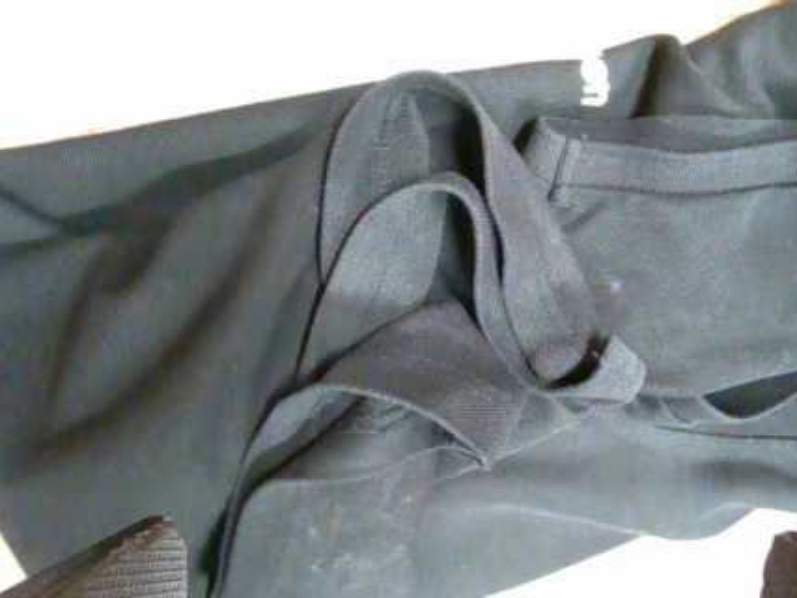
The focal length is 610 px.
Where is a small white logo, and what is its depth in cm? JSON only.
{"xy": [594, 68], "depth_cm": 20.6}
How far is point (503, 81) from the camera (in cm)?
20.2
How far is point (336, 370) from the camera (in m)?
0.17
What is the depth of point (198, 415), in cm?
18.3
